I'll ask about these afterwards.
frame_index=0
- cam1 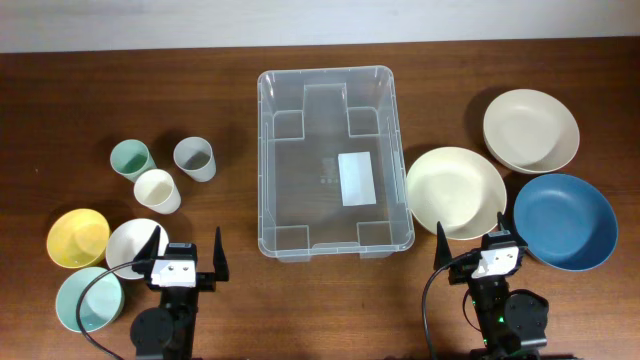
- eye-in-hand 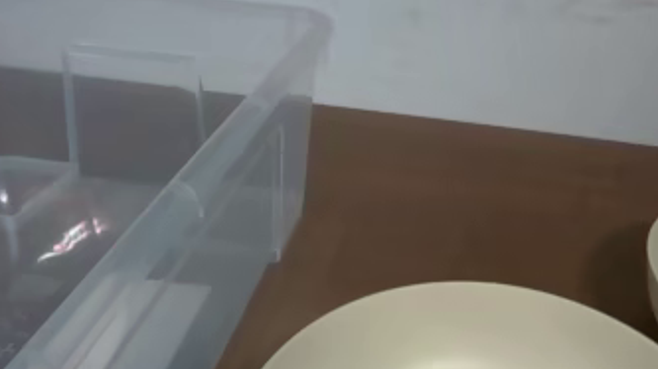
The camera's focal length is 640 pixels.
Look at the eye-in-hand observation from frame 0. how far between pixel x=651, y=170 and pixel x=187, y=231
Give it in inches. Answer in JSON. {"result_in": 17.5}
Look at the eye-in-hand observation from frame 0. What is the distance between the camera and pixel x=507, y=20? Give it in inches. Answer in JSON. {"result_in": 22.3}
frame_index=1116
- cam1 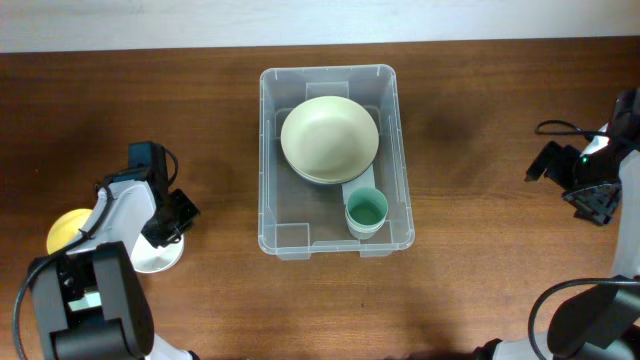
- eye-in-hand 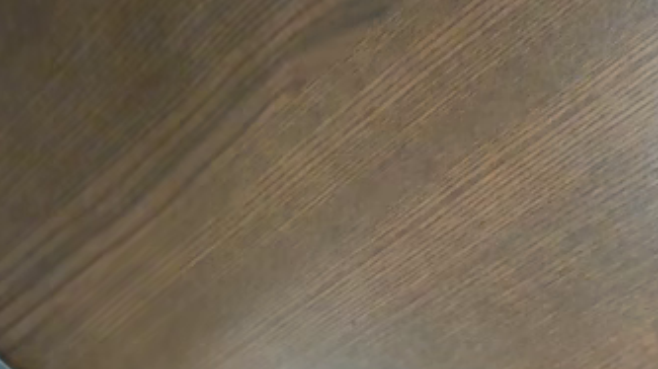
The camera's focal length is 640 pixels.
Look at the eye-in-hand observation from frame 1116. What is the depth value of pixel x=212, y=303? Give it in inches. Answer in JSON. {"result_in": 12.1}
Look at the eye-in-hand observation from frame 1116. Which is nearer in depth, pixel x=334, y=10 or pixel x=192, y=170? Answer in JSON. {"result": "pixel x=334, y=10"}
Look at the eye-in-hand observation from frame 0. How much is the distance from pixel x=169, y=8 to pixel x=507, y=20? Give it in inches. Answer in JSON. {"result_in": 11.6}
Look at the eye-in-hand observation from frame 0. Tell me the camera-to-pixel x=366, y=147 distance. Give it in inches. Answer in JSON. {"result_in": 22.3}
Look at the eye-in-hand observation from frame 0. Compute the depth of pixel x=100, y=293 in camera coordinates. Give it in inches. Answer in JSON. {"result_in": 8.0}
